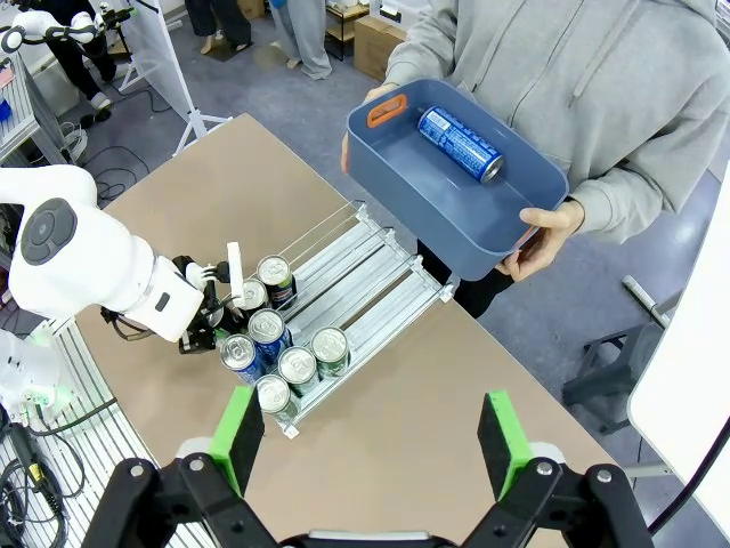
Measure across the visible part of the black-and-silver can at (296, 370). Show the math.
True size ≈ 5.0 cm
Edge pixels: (286, 380), (314, 356)
Size in pixels = √((314 - 286)² + (380 - 356)²) = 37 px
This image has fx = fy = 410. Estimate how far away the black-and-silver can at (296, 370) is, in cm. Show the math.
Distance from the camera = focal length · true size / size in pixels = 410 · 5.0 / 37 = 55.4 cm
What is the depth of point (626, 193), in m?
0.512
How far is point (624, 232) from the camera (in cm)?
55.2
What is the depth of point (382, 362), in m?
0.692
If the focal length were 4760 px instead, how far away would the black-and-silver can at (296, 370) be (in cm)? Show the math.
Distance from the camera = focal length · true size / size in pixels = 4760 · 5.0 / 37 = 643.2 cm
